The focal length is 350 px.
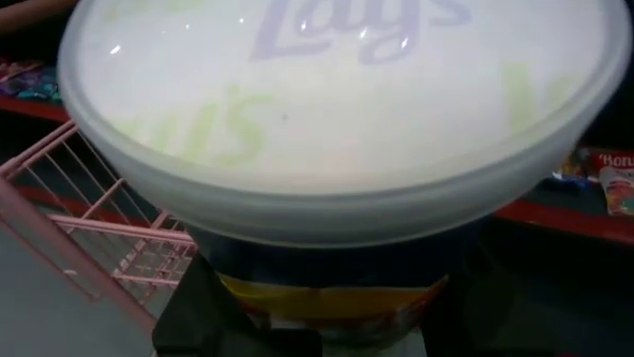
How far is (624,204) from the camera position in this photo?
66.9 centimetres

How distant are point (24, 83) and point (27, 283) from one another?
2.283 ft

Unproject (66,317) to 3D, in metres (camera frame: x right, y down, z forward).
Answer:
(-0.798, 0.445, 1.083)

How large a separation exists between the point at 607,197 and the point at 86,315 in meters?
1.412

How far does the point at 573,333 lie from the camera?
3.105ft

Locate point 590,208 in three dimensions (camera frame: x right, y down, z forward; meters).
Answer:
(0.522, 0.058, 0.681)

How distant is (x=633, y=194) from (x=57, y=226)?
924 mm

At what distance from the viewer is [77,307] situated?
110.2 centimetres

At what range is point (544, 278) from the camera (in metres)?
1.049

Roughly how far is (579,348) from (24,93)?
6.010 ft

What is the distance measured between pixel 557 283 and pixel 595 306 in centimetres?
10.0

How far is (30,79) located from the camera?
1195mm

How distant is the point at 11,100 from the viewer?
113.1cm

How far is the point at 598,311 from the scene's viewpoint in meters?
0.983

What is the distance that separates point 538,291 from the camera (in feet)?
3.355

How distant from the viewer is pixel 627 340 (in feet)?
3.066

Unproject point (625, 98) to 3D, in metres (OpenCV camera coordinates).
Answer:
(0.694, -0.180, 0.804)
